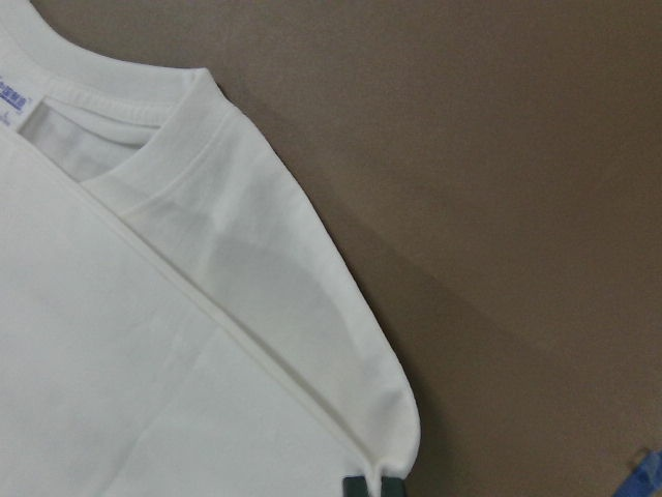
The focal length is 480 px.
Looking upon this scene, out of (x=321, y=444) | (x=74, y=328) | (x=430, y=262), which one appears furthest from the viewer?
(x=74, y=328)

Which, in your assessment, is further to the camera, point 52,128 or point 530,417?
point 52,128

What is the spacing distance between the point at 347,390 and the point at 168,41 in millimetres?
169

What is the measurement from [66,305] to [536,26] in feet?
0.765

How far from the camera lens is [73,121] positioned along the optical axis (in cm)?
21.8

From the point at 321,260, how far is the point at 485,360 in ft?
0.252

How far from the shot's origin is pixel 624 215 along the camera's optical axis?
182 millimetres

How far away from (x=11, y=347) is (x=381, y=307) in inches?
6.75

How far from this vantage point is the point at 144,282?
0.684 feet

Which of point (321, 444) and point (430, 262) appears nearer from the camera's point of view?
point (321, 444)

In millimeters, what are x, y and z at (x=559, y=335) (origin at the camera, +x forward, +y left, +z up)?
(185, -88, -35)

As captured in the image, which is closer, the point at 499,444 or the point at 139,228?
the point at 499,444

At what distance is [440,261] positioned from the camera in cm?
19.4

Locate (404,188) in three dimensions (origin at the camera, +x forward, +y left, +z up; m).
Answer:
(0.197, -0.030, 0.024)

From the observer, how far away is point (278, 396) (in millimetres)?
184

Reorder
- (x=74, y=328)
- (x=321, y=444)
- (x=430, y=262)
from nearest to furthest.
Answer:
(x=321, y=444) → (x=430, y=262) → (x=74, y=328)

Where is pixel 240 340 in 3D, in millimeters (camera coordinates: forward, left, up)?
(196, 38, -38)

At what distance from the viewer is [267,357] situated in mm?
191

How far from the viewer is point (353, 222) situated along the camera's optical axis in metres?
0.200

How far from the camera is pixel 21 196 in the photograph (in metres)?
0.222

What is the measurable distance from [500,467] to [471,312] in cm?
6.2

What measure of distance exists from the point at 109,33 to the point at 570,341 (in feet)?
0.783

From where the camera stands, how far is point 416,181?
7.72 inches
